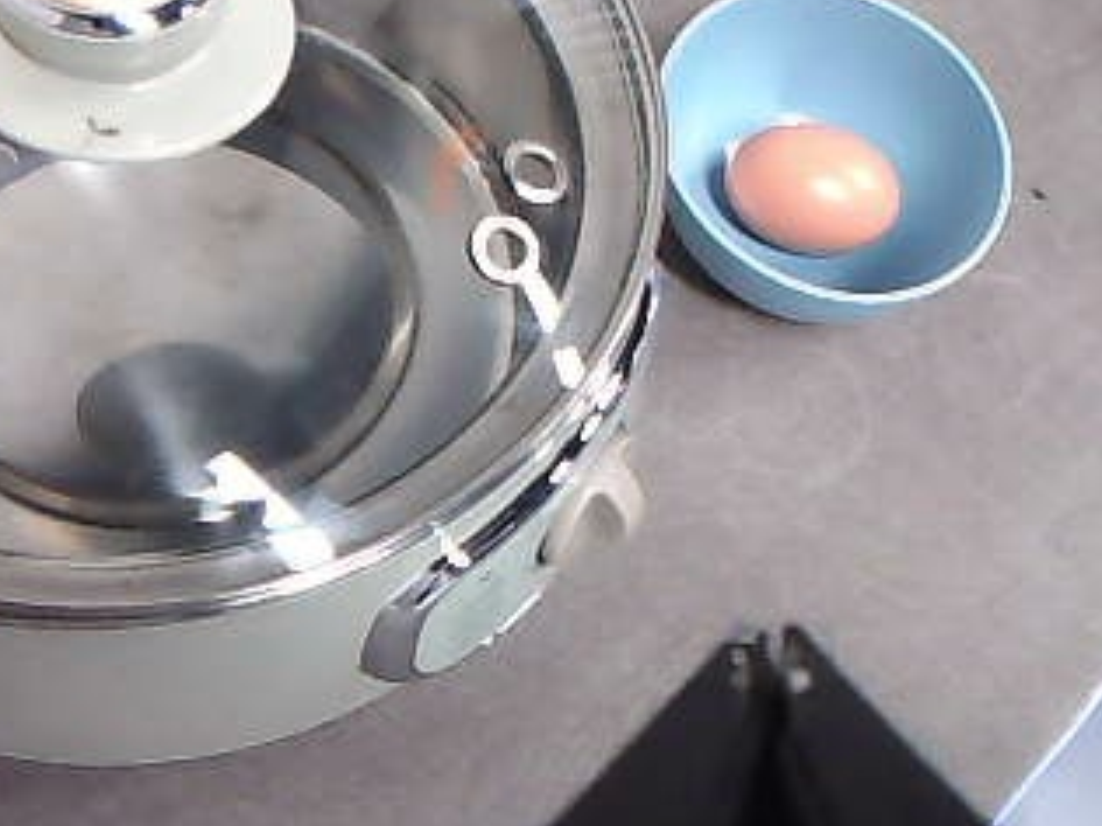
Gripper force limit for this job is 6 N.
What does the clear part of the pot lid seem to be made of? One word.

glass

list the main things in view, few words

lidded pot, blue bowl, egg, black gripper jaws

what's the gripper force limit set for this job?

6 N

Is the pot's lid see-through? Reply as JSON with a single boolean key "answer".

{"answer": true}

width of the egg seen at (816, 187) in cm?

5.8 centimeters

